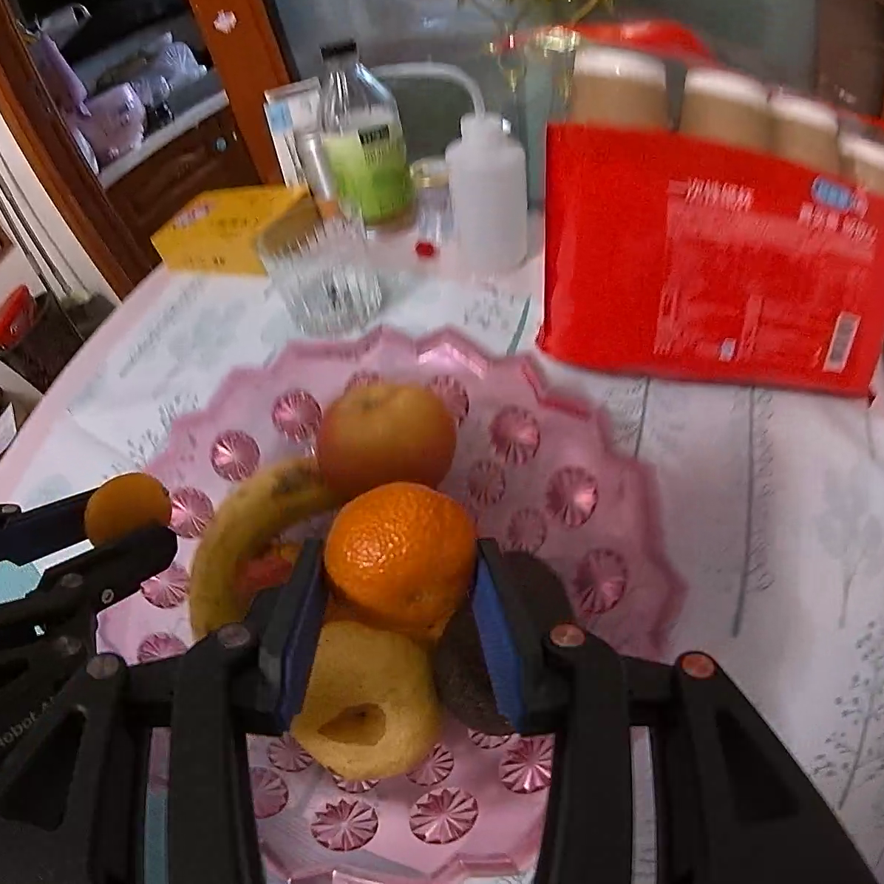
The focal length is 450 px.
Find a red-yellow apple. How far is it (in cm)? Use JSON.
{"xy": [386, 433], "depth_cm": 19.1}
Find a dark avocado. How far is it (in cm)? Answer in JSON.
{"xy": [471, 678], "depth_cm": 14.5}
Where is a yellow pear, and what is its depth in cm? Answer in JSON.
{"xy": [368, 715], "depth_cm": 14.6}
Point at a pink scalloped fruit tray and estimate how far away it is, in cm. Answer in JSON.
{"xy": [604, 455], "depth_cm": 18.8}
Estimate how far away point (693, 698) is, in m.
0.06
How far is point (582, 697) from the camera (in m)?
0.06
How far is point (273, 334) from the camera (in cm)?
36.6
